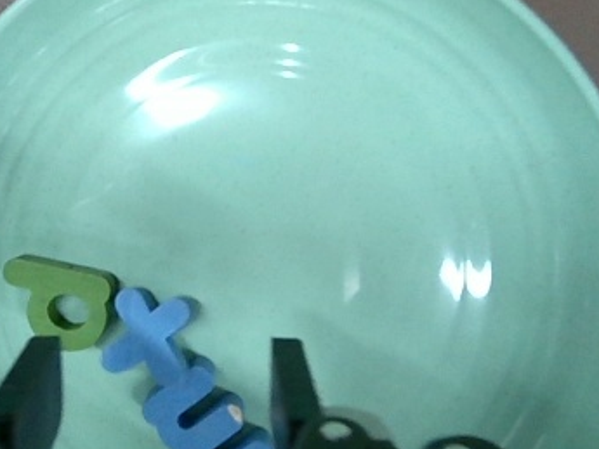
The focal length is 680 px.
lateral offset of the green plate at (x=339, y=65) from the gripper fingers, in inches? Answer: Approximately 1.9 inches right.
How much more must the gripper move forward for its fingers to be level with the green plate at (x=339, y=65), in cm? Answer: About 3.7 centimeters along the axis.
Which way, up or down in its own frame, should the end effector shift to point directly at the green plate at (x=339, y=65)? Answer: You'd move up.
